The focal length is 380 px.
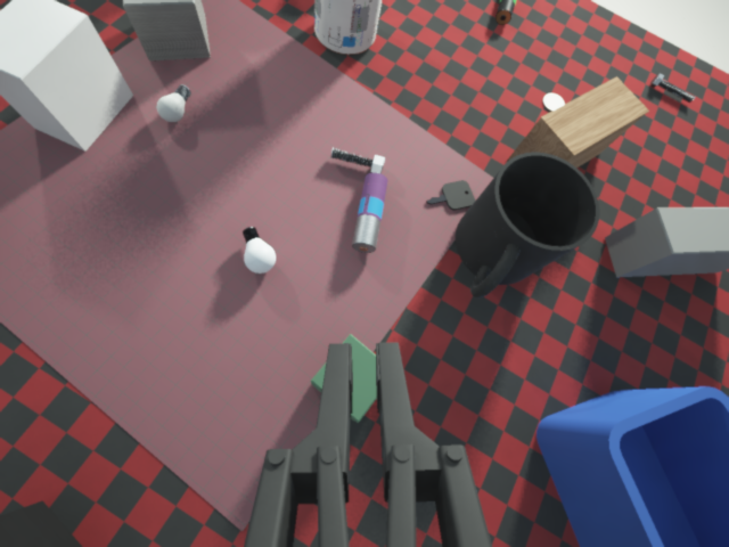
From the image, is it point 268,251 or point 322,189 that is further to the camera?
point 322,189

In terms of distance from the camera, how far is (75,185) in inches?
12.83

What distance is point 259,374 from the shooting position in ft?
0.97

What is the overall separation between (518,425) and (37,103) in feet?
1.46

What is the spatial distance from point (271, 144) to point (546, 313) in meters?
0.30

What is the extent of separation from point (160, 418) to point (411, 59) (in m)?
0.42

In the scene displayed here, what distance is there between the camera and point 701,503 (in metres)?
0.28

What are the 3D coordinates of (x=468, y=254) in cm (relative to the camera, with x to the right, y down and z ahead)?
(9.1, -1.6, 33.5)

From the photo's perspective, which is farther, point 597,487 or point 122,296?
point 122,296

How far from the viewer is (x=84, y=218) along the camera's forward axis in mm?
318

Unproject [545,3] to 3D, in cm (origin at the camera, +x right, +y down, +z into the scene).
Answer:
(22.5, -33.5, 47.8)

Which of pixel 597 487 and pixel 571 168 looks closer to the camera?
pixel 597 487

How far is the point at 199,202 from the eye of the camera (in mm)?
335

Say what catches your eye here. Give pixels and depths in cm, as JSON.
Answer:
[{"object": "bulb", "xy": [257, 252], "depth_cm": 30.2}, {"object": "bin", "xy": [656, 459], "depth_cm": 31.2}, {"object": "key", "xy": [455, 195], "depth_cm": 36.7}, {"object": "bolt", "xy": [360, 160], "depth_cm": 35.6}, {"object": "battery", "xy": [369, 213], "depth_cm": 32.9}, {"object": "mug", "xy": [535, 210], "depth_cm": 34.9}]

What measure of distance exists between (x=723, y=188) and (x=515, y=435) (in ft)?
1.21

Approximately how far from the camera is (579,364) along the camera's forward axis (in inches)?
13.11

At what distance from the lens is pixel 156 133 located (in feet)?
1.15

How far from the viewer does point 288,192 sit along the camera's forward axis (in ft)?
1.15
